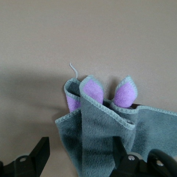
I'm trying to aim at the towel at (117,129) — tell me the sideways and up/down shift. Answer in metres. Right: 0.041m / up: 0.019m.
